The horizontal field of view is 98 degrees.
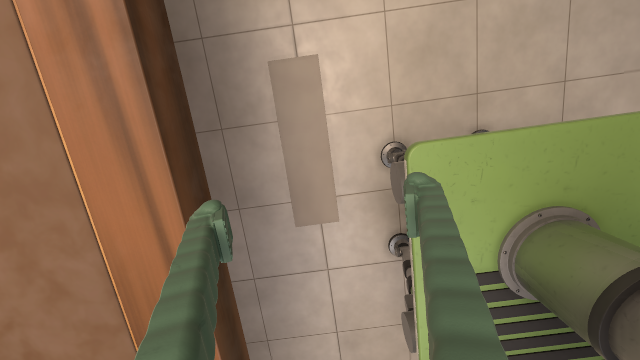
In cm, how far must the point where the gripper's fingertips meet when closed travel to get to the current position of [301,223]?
85.8

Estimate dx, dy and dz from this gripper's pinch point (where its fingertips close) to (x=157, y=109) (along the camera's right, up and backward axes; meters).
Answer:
(-0.136, 0.084, -0.008)

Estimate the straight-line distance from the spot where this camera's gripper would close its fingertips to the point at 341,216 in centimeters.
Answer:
85.6

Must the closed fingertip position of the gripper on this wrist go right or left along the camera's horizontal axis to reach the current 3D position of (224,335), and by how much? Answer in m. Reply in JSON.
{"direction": "left", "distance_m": 0.102}

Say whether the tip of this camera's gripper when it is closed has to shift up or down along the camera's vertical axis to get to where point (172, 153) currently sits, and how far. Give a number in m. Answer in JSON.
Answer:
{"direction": "up", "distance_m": 0.048}

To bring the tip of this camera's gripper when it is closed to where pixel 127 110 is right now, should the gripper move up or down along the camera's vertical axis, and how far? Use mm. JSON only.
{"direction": "up", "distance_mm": 82}

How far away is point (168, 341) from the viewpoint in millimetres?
89

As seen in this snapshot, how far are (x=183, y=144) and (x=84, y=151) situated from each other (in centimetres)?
8.0

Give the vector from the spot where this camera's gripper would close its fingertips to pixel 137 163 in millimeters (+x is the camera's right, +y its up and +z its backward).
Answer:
(-158, 39, -15)

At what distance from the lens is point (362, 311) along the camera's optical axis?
1.178 m

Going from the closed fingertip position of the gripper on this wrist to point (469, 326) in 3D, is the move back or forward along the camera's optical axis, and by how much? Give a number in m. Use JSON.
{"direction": "back", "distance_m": 0.153}

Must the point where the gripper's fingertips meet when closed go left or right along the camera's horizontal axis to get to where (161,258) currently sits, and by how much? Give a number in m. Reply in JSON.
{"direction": "left", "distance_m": 0.149}

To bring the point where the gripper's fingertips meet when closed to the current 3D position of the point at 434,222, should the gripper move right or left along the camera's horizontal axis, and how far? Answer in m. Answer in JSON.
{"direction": "right", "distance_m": 0.062}

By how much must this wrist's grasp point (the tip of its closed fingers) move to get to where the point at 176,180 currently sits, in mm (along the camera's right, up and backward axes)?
(-127, 24, -23)

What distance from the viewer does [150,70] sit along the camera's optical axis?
0.237m

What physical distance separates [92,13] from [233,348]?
0.351 m

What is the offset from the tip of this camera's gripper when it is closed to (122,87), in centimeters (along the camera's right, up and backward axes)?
(-16.0, 10.0, 0.1)

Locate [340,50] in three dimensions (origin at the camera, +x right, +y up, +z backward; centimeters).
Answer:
(6.8, 43.1, -93.6)

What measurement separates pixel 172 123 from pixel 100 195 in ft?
0.306

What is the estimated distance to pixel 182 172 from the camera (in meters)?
0.266
